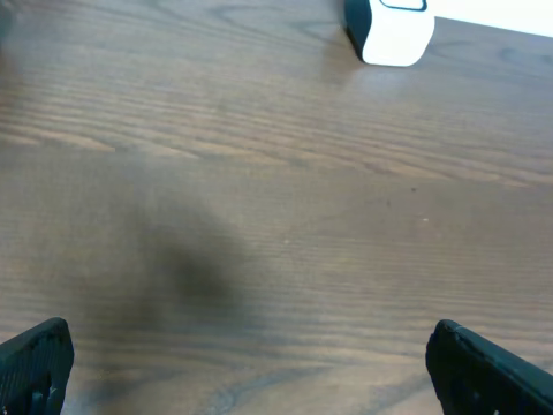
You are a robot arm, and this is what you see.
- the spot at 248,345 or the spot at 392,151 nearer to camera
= spot at 248,345
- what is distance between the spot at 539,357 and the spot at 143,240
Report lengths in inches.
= 13.0
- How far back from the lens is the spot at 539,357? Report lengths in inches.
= 12.4
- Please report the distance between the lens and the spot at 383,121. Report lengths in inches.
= 17.3
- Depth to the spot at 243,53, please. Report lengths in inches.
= 17.6
